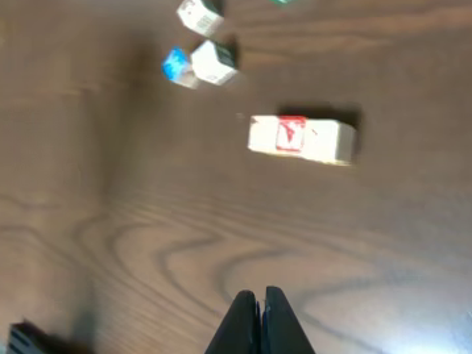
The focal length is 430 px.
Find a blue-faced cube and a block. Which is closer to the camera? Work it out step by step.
Blue-faced cube: pixel (178, 70), depth: about 46.8 cm
Block: pixel (286, 136), depth: about 36.0 cm
Compare the depths: 36.0 < 46.8
Closer to the camera: block
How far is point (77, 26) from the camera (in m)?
0.716
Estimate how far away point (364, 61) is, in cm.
35.4
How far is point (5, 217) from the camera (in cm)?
81.8
